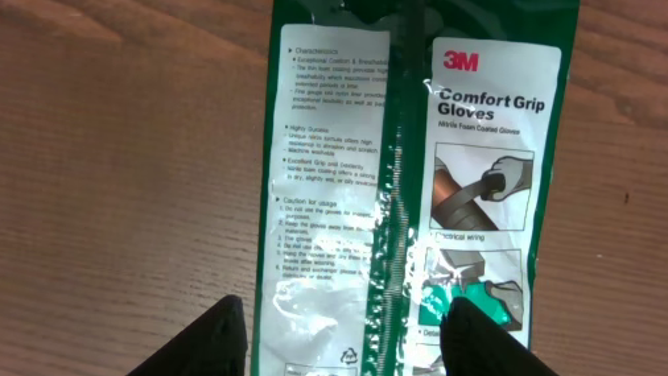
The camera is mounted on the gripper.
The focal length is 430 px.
[INFO] distance the surface at (67,78) to the surface at (279,69): 10 centimetres
[INFO] distance camera to the surface at (49,4): 20 centimetres
[INFO] viewer distance to the surface at (304,305): 20 centimetres
[INFO] the surface at (95,374) range from camera: 22 centimetres
[INFO] range the surface at (49,4) to the surface at (50,53): 2 centimetres
[INFO] the surface at (95,15) to the surface at (95,374) dist: 18 centimetres
